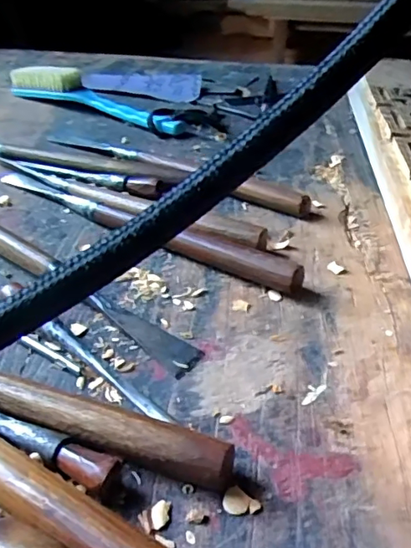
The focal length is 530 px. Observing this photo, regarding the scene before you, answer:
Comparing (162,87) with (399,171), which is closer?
(399,171)

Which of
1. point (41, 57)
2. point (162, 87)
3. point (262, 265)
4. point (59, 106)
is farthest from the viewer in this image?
point (41, 57)

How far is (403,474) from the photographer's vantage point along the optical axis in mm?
211

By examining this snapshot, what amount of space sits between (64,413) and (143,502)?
0.047 metres

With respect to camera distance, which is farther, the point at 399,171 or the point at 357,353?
the point at 399,171

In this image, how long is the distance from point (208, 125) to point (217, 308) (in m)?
0.282

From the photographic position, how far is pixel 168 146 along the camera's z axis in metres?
0.498

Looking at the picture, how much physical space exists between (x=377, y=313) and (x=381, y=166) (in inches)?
6.54

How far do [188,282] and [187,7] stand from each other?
2.524 metres

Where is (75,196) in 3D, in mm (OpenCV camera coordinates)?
(-93, -56, 385)

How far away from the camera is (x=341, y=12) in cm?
186.2

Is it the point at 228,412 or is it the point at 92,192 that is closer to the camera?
the point at 228,412

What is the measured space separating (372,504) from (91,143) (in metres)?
0.388

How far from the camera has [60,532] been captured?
174 millimetres

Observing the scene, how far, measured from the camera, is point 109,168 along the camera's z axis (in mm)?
421

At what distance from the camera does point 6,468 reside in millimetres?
192

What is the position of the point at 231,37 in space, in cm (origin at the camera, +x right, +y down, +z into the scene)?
(12.7, -115.9, 260.4)

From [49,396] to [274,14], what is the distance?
6.304 ft

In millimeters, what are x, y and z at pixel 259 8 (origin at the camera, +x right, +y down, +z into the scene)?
(187, -912, 1829)

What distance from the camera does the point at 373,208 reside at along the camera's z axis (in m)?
0.401

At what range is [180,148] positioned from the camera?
49.5 cm

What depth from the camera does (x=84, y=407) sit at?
8.50 inches

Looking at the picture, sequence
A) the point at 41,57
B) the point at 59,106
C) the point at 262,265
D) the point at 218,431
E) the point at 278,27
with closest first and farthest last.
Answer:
the point at 218,431 → the point at 262,265 → the point at 59,106 → the point at 41,57 → the point at 278,27
